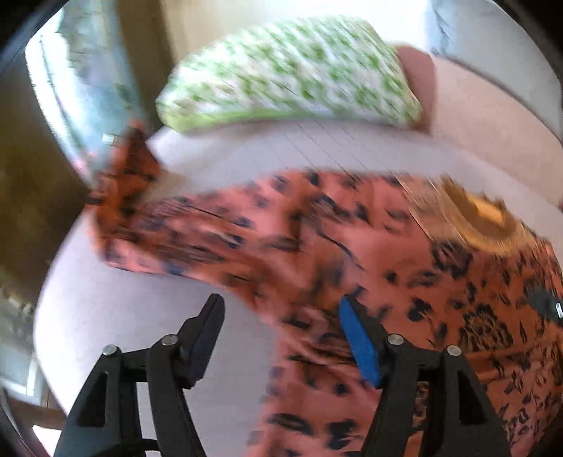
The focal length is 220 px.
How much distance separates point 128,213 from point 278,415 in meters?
0.304

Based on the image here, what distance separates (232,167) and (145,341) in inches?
10.58

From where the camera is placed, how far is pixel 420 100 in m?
0.358

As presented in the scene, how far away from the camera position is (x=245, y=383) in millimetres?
152

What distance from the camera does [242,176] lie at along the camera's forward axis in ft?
0.987

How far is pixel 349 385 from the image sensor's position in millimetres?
136

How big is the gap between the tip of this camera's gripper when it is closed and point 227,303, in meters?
0.086

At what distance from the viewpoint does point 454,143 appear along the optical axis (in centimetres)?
37.3

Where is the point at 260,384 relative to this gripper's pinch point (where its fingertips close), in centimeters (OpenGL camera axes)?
(-1.8, -8.6, -2.1)

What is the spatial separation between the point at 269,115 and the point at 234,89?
0.272 feet

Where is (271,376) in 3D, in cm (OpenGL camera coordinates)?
(-0.8, -11.4, -15.5)

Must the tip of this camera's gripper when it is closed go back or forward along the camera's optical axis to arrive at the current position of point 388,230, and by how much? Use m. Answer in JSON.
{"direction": "forward", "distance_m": 0.071}

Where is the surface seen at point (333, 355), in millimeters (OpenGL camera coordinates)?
(39, -89, -147)

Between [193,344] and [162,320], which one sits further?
[162,320]

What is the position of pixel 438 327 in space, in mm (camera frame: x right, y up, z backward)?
(140, -78, -144)

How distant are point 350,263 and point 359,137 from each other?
0.926 ft

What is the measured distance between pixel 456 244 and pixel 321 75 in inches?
13.06

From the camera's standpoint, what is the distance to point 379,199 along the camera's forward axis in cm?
23.1

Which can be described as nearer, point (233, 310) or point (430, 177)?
point (233, 310)

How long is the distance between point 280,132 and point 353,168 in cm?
15.4

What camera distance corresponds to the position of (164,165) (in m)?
0.338

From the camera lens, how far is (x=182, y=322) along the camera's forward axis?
184 millimetres

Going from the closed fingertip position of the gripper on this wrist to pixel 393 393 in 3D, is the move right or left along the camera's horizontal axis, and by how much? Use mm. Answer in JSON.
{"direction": "right", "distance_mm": 34}

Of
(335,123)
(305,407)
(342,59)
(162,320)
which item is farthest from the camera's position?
(335,123)

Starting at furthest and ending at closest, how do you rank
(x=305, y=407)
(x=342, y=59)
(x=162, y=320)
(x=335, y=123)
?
(x=335, y=123) → (x=342, y=59) → (x=162, y=320) → (x=305, y=407)

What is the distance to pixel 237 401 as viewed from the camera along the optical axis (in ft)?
0.468

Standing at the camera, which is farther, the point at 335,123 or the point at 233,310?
the point at 335,123
